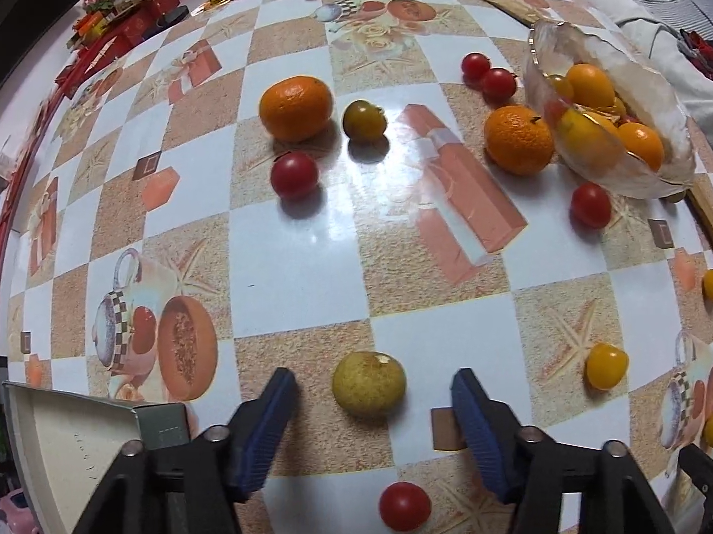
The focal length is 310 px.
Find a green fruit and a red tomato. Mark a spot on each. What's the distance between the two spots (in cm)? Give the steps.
Green fruit: pixel (367, 384), depth ≈ 10.4 cm
Red tomato: pixel (404, 506), depth ≈ 9.7 cm
Offset across the image ≈ 5.2 cm
Depth offset = 10.4 - 9.7 = 0.7 cm
Distance = √(offset across the image² + depth offset²) = √(5.2² + 0.7²) = 5.2 cm
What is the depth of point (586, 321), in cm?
12.3
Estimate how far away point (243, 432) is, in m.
0.076
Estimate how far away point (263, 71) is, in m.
0.168
